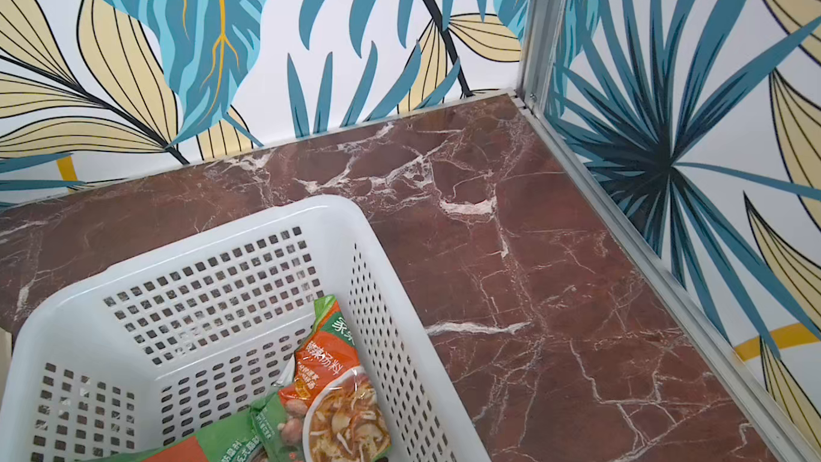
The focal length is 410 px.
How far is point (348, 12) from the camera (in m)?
0.51
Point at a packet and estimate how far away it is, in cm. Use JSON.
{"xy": [321, 426], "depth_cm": 31.9}
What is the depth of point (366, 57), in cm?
55.7
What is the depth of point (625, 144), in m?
0.48
